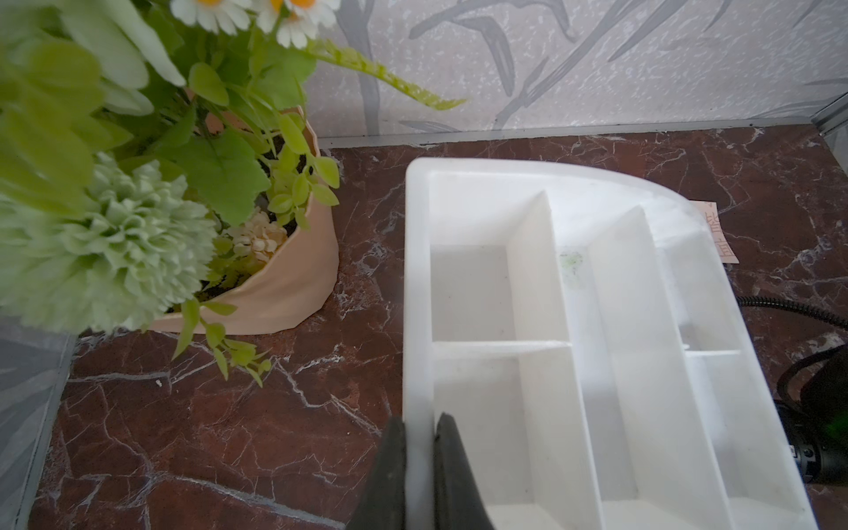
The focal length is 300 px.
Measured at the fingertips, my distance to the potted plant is 13 cm.
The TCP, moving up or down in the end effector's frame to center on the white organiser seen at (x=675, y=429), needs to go 3 cm down.
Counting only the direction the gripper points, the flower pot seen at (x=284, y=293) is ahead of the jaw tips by 13 cm.
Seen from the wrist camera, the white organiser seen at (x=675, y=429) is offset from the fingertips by 11 cm to the right.
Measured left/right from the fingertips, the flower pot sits 11 cm to the left.
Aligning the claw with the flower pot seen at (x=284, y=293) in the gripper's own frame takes 11 cm to the left and 4 cm down.
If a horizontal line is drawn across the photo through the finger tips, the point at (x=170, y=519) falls below it.
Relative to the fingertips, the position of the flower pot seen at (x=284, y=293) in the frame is higher.
